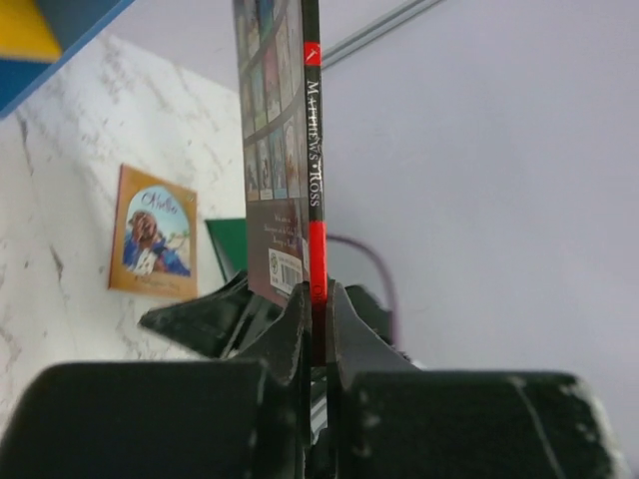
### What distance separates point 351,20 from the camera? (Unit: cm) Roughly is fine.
81 cm

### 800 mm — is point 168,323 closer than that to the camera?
yes

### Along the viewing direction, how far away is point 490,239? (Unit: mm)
794 mm

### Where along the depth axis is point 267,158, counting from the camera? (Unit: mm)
186 mm

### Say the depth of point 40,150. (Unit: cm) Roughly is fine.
48 cm

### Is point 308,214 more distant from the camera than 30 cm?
no

